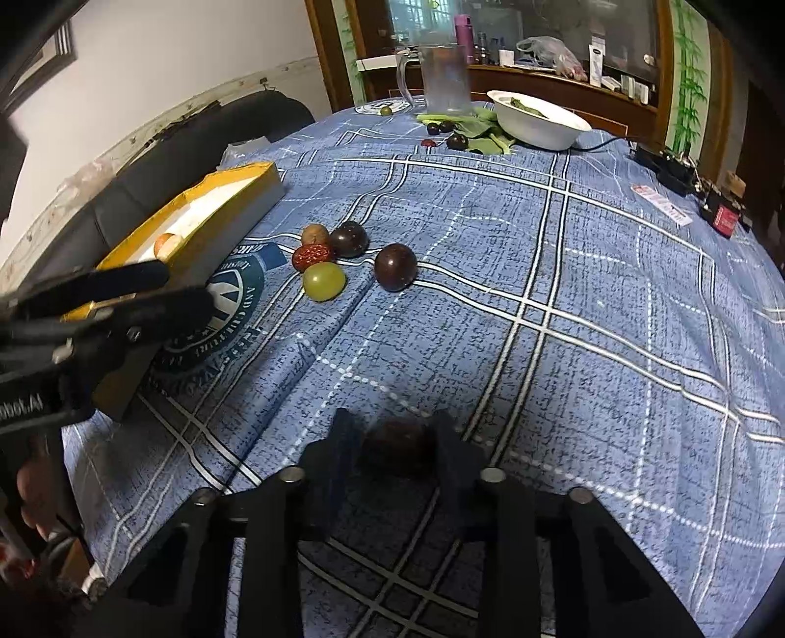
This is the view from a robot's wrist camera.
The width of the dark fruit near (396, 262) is 0.027 meters.
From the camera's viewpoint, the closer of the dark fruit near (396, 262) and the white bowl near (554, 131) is the dark fruit.
